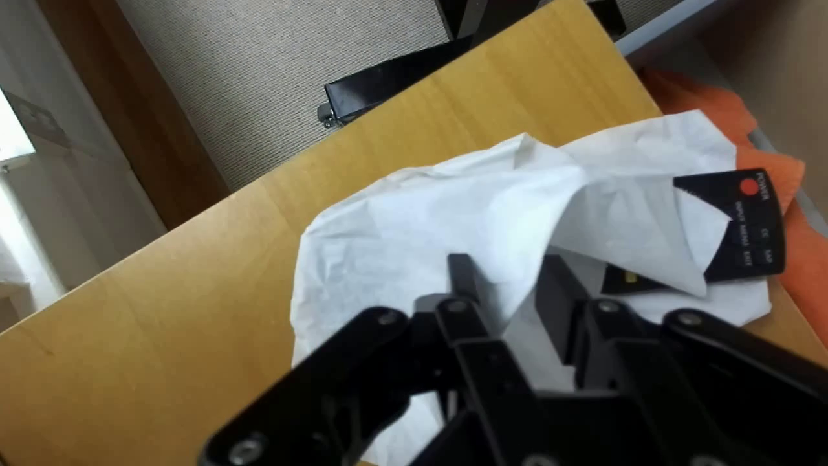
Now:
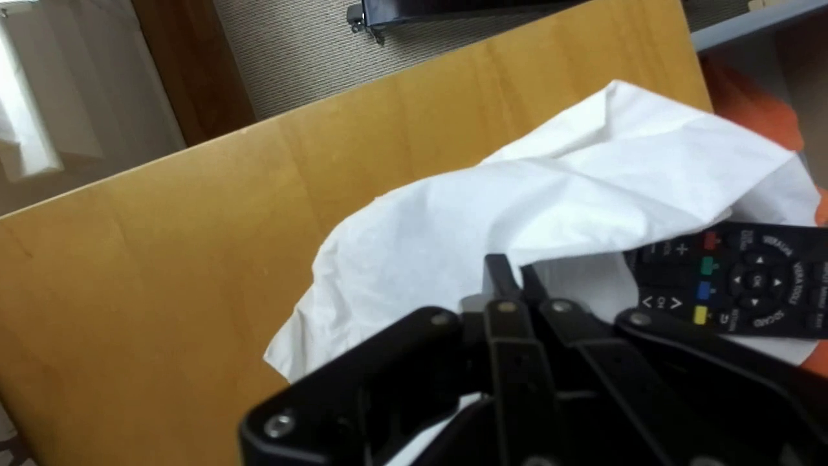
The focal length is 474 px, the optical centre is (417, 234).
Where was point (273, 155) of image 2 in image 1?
[262, 212]
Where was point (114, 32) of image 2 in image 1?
[107, 174]
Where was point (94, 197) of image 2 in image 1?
[103, 285]
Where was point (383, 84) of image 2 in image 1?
[348, 130]
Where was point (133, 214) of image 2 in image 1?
[141, 293]
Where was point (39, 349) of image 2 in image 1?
[66, 445]
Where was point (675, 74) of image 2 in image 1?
[603, 68]
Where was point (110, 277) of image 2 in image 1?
[127, 358]
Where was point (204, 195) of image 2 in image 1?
[204, 261]
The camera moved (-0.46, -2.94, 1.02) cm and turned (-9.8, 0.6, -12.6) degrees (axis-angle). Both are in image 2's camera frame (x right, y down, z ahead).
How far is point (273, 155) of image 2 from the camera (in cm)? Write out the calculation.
Match in image 1: (262, 212)
Lens distortion: small
Corrected for the turn = (262, 212) rotated by (9.8, -0.6, 12.6) degrees = (270, 94)
Shift in y = 94 - 155 = -61 px
Pixels from centre = 94 - 234 = -140 px
Depth = (focal length * move down - pixels from centre * move ahead) / shift = (474 * (-2.94) - (-140) * 1.02) / (-61) = (-1393.56 - (-142.8)) / (-61) = -1250.76 / (-61) = 20.5 cm
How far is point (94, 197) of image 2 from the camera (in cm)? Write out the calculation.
Match in image 1: (103, 285)
Lens distortion: small
Corrected for the turn = (103, 285) rotated by (9.8, -0.6, 12.6) degrees = (98, 133)
Shift in y = 133 - 197 = -64 px
Pixels from centre = 133 - 234 = -101 px
Depth = (focal length * move down - pixels from centre * move ahead) / shift = (474 * (-2.94) - (-101) * 1.02) / (-64) = (-1393.56 - (-103.02)) / (-64) = -1290.54 / (-64) = 20.2 cm
